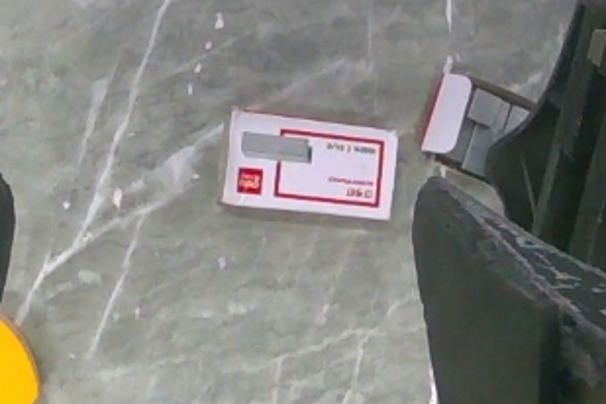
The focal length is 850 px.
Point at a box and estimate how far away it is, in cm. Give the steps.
Location: (312, 163)
Edges: (227, 157), (395, 173)
Size in pixels = √((395 − 227)² + (173 − 157)²) = 169 px
Physical size ≈ 6.8 cm
Distance = focal length × physical size / size in pixels = 850 × 6.8 / 169 = 34.2 cm
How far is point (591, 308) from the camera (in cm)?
8.7
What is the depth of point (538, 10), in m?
0.379
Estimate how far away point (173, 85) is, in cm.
34.6
